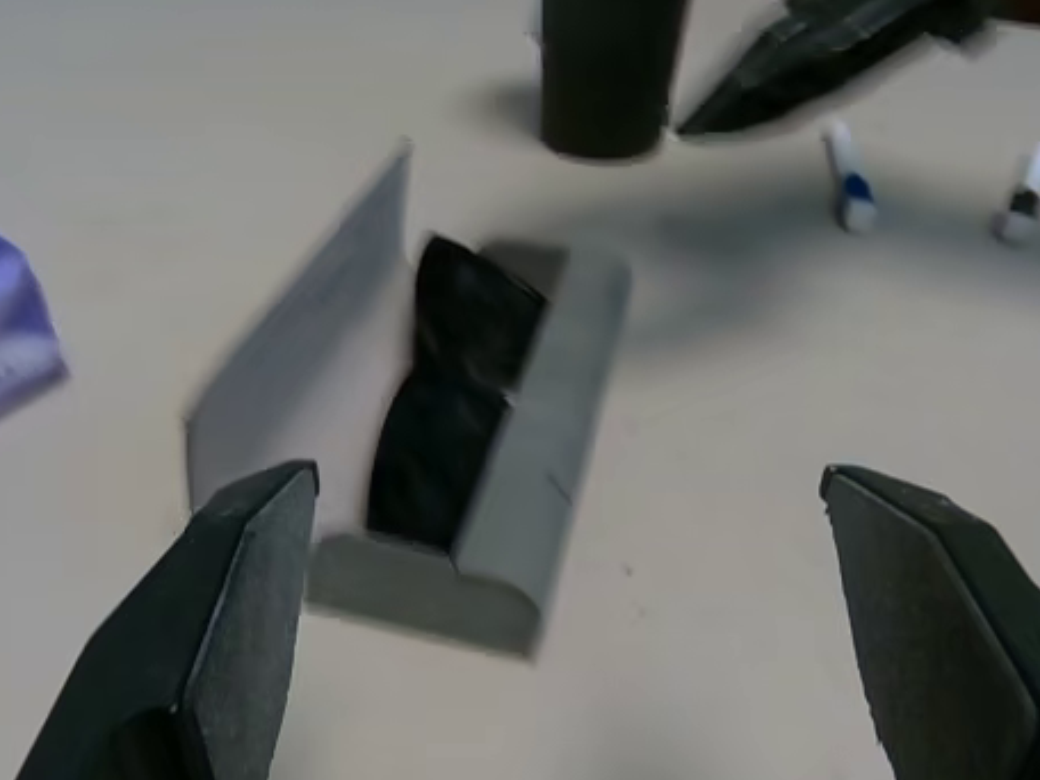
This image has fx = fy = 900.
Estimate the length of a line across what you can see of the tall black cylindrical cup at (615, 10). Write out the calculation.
True size ≈ 5.9 cm
Endpoints: (545, 12), (686, 8)
Size in the image = √((686 - 545)² + (12 - 8)²) = 141 px
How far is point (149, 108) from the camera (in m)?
0.462
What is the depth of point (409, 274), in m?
0.314
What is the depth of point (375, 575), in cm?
19.9
